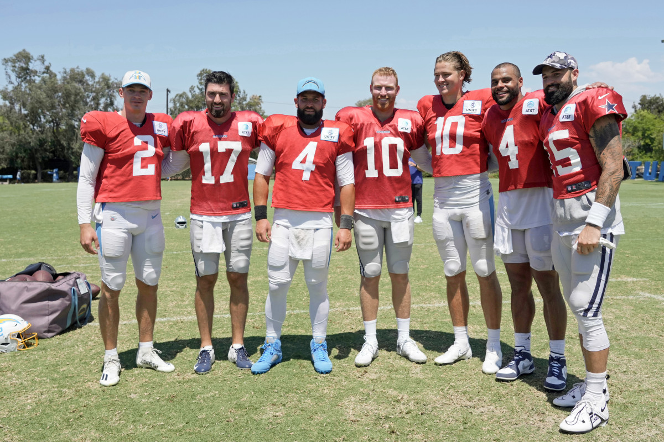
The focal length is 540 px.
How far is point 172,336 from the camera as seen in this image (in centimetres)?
510

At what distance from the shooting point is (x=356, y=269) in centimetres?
802

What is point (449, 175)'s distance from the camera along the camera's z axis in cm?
432

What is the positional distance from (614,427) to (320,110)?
118 inches

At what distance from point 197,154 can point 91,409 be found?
200 centimetres

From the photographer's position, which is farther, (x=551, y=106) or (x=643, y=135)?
(x=643, y=135)

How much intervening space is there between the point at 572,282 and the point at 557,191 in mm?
591

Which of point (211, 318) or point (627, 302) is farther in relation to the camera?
point (627, 302)

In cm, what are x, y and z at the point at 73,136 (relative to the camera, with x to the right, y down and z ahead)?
(-2483, -817, 5166)

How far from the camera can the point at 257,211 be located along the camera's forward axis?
434 cm

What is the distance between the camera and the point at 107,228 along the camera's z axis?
409cm

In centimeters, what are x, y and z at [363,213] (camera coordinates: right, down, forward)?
(27, -6, 450)

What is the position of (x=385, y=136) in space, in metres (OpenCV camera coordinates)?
(0.45, -0.70, 4.45)

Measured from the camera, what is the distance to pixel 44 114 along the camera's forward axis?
51.8 meters

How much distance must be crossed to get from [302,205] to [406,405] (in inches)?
66.2

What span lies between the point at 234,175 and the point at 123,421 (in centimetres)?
197

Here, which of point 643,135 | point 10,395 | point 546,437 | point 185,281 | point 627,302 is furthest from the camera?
point 643,135

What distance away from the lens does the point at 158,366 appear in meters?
4.24

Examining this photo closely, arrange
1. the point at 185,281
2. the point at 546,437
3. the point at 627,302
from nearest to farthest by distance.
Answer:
the point at 546,437 → the point at 627,302 → the point at 185,281

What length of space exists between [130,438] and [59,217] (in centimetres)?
1332

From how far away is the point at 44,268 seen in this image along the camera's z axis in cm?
559

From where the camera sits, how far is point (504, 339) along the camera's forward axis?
4.91 metres
